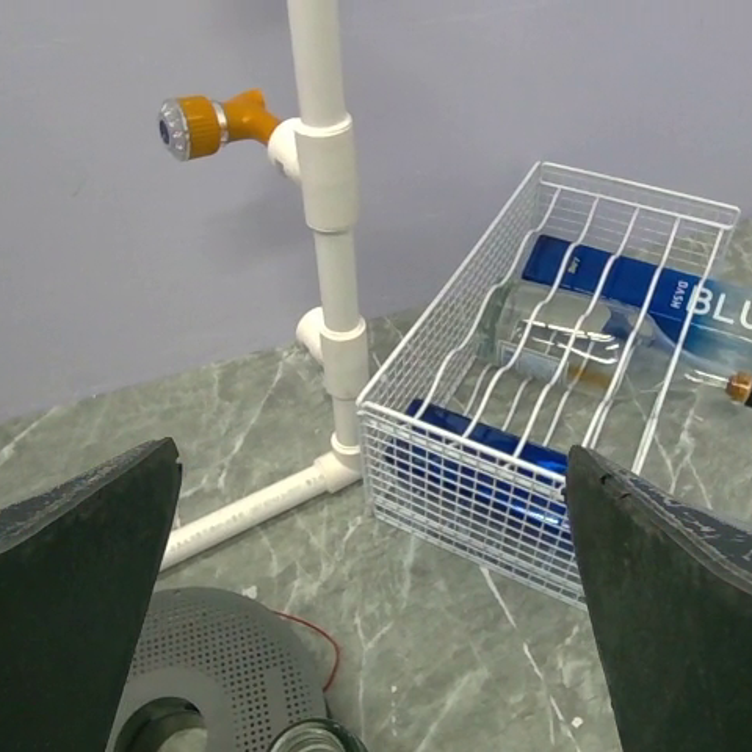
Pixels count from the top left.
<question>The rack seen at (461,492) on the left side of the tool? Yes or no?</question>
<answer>no</answer>
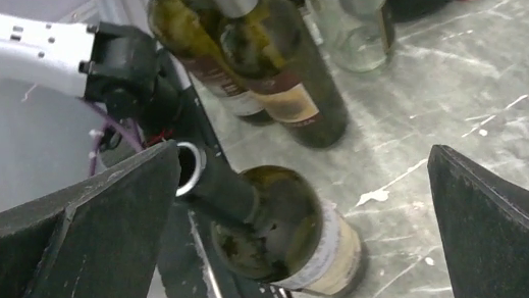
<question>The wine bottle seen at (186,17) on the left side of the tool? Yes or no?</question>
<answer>yes</answer>
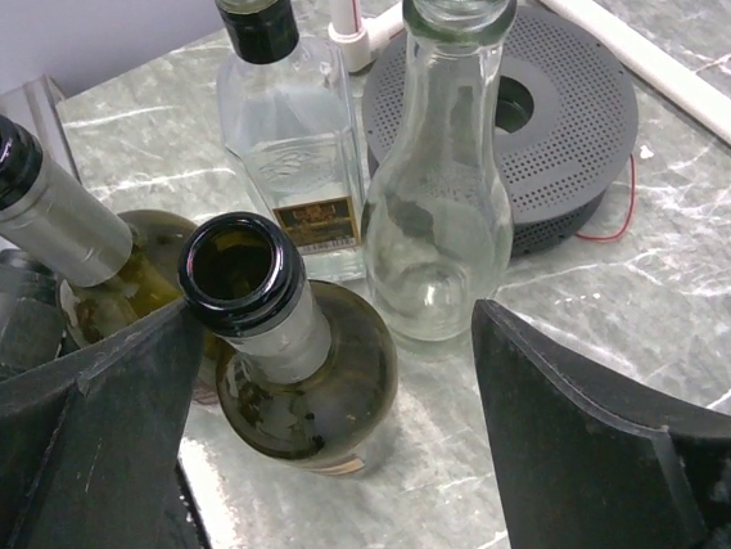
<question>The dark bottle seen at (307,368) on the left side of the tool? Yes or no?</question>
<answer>yes</answer>
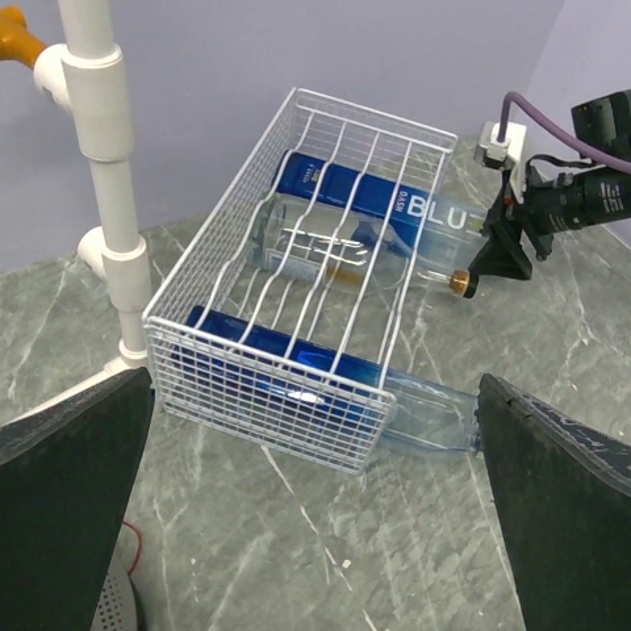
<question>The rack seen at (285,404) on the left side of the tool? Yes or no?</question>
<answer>yes</answer>
